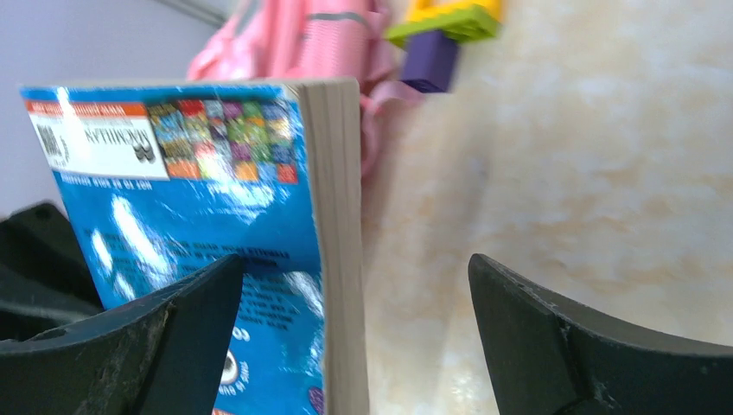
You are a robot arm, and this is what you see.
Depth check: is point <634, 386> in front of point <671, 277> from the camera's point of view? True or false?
True.
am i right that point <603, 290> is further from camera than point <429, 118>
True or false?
False.
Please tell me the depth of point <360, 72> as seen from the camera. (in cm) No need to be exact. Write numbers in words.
Thirty-seven centimetres.
